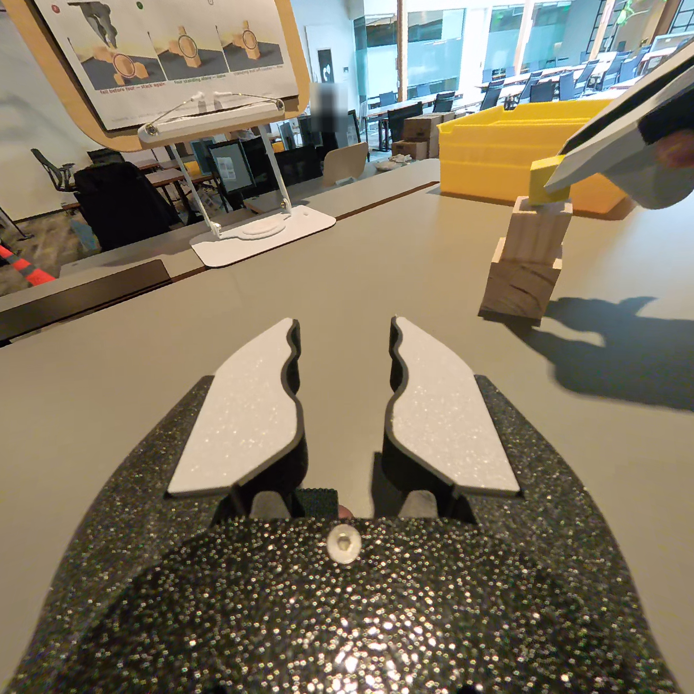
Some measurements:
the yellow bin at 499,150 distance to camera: 44.0 centimetres
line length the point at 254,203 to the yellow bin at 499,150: 202.7 centimetres
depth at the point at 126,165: 250.7 centimetres
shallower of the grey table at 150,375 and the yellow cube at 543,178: the yellow cube
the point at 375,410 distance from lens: 21.2 centimetres
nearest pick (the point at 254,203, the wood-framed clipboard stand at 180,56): the wood-framed clipboard stand at 180,56
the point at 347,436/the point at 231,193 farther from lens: the point at 231,193
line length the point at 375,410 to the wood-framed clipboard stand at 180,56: 52.2 centimetres
